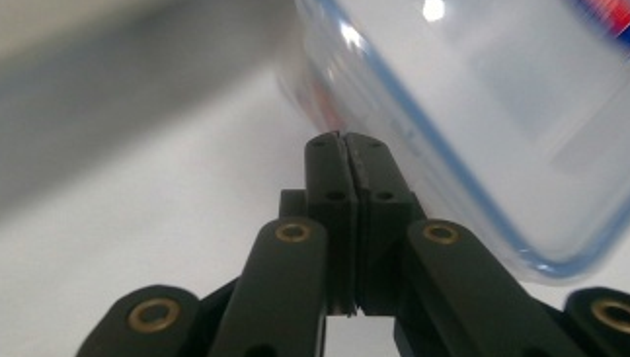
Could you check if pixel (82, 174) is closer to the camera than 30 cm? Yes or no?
yes
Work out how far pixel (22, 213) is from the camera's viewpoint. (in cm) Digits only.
14.2
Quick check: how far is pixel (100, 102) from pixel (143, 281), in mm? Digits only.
68
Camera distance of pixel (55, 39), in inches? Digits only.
5.8
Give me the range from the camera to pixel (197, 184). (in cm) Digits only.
16.0
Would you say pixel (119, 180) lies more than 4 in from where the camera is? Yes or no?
yes
